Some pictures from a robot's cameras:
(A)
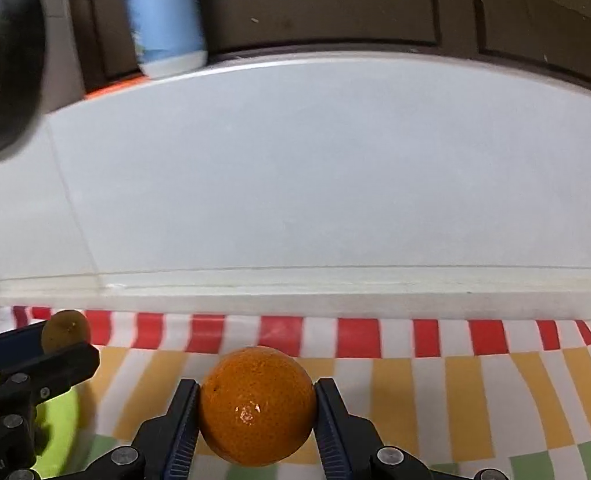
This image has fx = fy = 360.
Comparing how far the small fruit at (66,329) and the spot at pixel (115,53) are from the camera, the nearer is the small fruit at (66,329).
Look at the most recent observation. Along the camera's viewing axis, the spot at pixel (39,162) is 0.294 m out.
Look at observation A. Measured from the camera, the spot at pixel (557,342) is 0.294 m away.
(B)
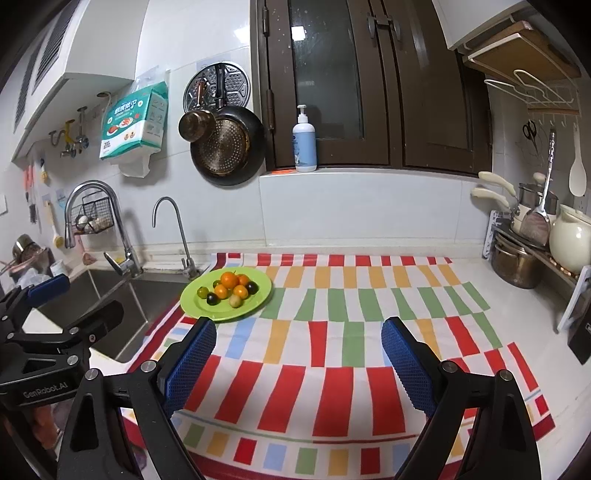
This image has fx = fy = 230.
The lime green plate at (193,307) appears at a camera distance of 0.463 m.
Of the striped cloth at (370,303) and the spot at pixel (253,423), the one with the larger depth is the striped cloth at (370,303).
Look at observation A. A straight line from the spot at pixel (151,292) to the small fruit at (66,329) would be 0.218 m long.
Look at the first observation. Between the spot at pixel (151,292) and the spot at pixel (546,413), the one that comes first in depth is the spot at pixel (546,413).
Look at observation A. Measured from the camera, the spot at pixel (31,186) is 0.308 m away.
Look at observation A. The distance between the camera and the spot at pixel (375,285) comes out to 0.335 m.
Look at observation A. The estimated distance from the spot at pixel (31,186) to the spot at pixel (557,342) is 0.587 m.
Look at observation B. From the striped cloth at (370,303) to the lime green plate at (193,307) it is 0.391 m.
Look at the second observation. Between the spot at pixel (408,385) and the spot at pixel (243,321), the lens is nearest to the spot at pixel (408,385).
